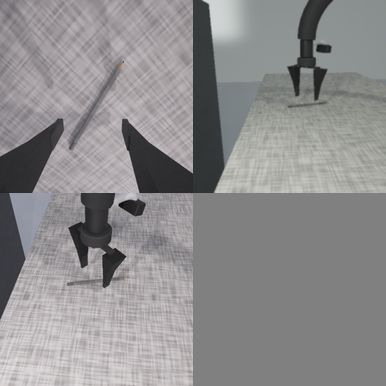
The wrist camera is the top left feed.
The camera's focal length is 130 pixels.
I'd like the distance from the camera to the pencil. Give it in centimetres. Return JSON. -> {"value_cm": 16.8}
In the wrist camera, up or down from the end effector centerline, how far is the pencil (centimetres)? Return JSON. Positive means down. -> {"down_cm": -1.6}
